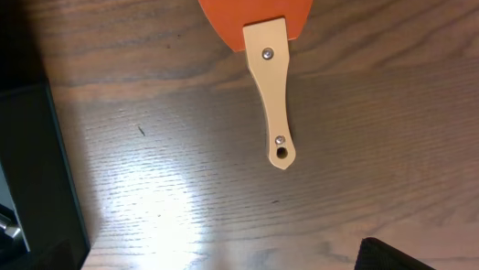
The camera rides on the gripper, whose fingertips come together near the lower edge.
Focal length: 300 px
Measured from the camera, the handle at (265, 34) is 232 mm away.
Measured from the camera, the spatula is 229 mm away.
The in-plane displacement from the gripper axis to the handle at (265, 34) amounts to 40 mm to the right and 60 mm up.
